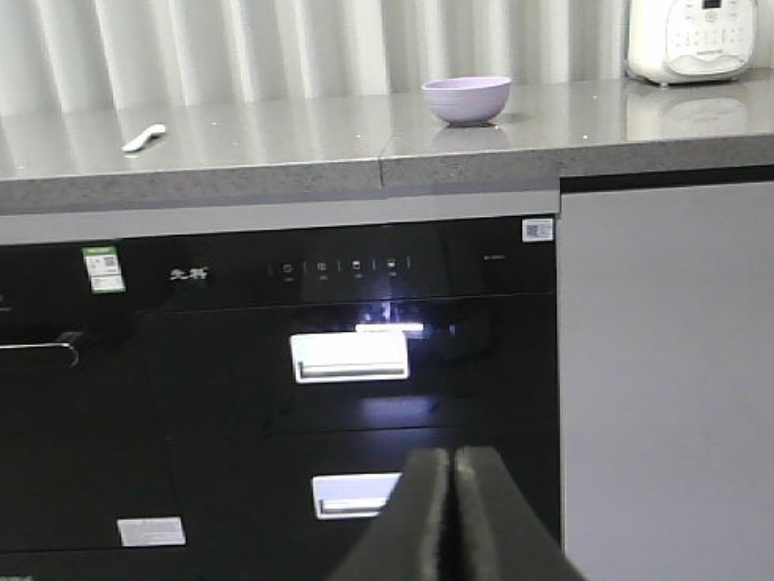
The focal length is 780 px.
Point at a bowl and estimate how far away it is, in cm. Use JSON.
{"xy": [471, 99], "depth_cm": 109.8}
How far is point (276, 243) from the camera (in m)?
1.035
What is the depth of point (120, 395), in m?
1.133
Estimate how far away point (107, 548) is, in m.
1.248
